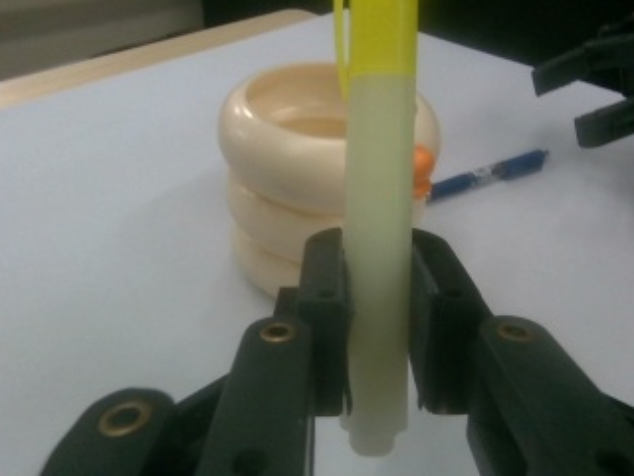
Is the holder at 296,167 further back in the scene than the spot at 22,40?
(1) Yes (2) No
(2) No
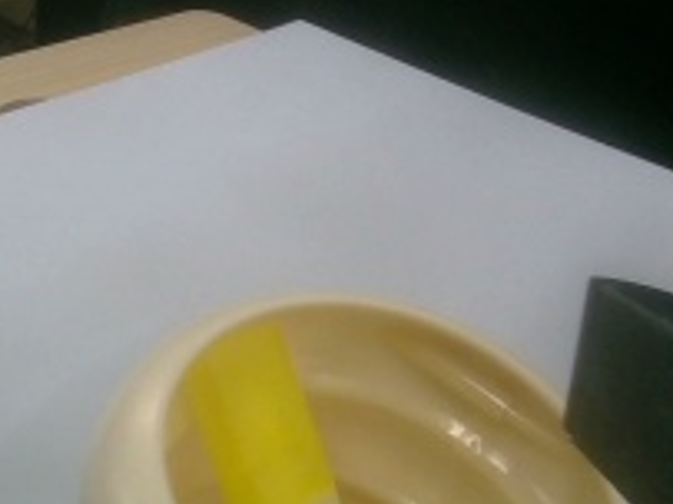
Is the spot at 366,18 further back in the scene than the spot at 545,485?
(1) No (2) Yes
(2) Yes
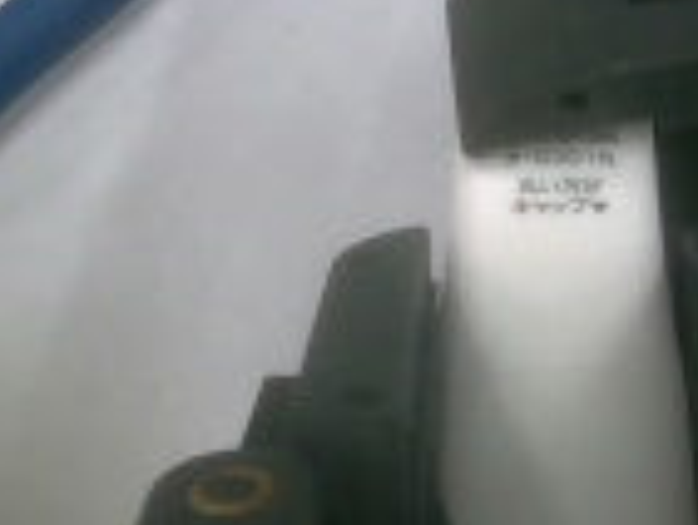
Is the spot at 363,121 further back in the scene than the white oblong stick at 566,477?
(1) No (2) Yes
(2) Yes
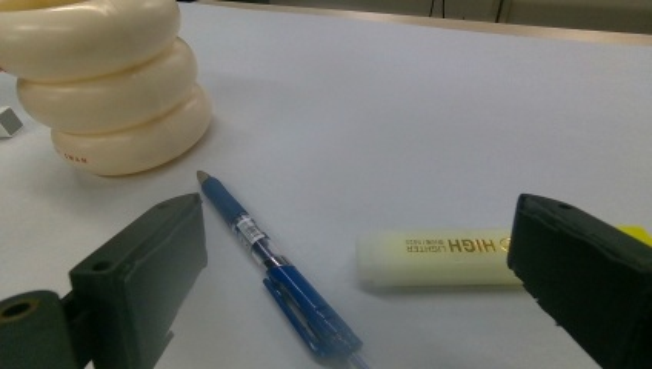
Is the blue pen at 269,269 further back in the scene than the spot at 605,328?
(1) Yes (2) No
(1) Yes
